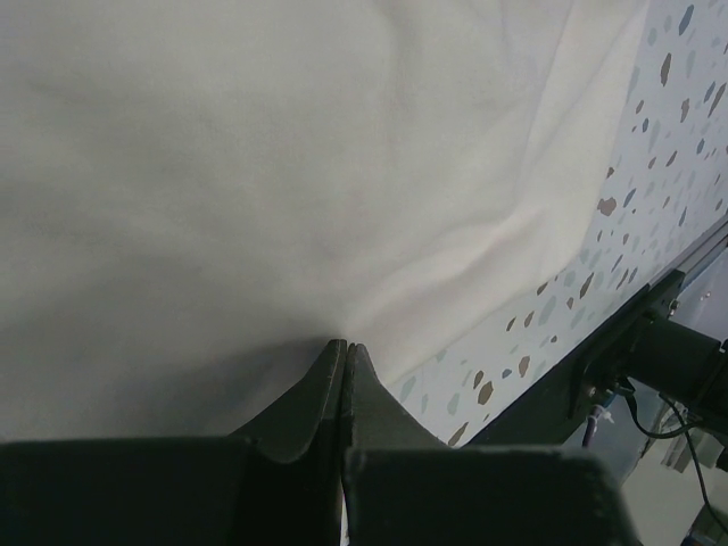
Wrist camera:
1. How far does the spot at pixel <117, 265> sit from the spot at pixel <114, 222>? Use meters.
About 0.009 meters
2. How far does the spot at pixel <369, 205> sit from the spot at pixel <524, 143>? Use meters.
About 0.082 meters
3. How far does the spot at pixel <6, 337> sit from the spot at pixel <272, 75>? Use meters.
About 0.077 meters
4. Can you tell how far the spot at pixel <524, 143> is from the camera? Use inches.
About 6.9 inches
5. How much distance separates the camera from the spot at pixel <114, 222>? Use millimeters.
About 90 millimeters
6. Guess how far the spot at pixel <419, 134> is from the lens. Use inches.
About 5.5 inches
